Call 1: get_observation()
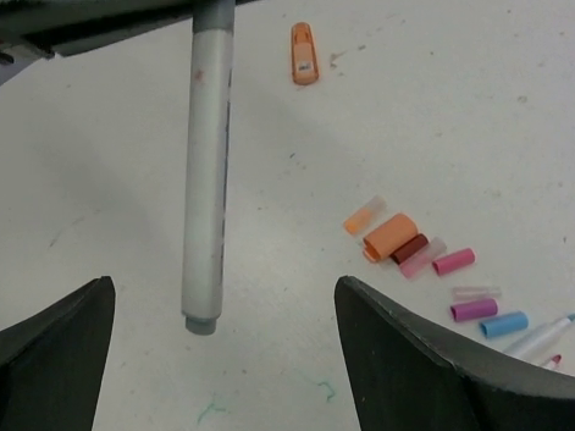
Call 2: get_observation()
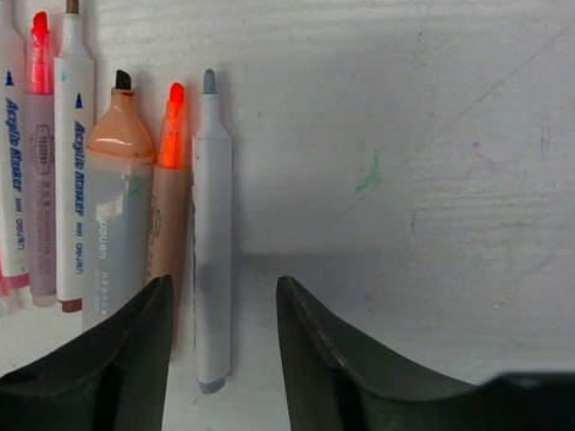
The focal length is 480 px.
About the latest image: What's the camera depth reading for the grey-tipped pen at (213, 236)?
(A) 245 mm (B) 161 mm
B
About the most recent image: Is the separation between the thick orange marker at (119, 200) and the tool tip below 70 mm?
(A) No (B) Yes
B
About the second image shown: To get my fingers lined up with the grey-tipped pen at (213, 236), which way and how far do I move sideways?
4 mm left
